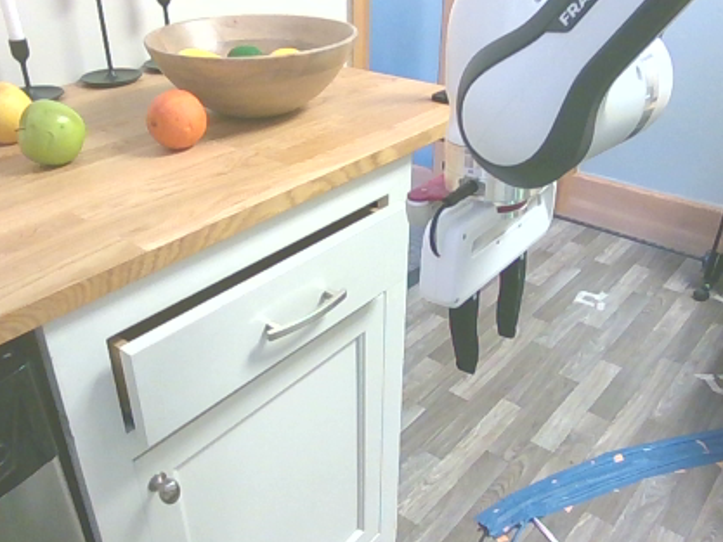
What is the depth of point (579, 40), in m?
0.396
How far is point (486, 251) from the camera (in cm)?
59.4
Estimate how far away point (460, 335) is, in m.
0.642
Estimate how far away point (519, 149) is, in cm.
43.3
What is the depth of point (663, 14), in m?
0.368
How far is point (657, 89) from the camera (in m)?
0.479
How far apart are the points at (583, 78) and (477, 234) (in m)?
0.201
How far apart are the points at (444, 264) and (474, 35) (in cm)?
18.2
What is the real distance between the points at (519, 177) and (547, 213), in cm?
24.3
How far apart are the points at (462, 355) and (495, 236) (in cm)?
12.8
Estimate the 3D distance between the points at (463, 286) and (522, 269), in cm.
13.2
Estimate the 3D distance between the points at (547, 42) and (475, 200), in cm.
19.0
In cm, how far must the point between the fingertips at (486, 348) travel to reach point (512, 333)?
3.5
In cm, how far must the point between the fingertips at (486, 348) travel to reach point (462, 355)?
4.3
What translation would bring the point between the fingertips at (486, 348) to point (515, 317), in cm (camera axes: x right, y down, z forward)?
3.2, -3.1, 1.0
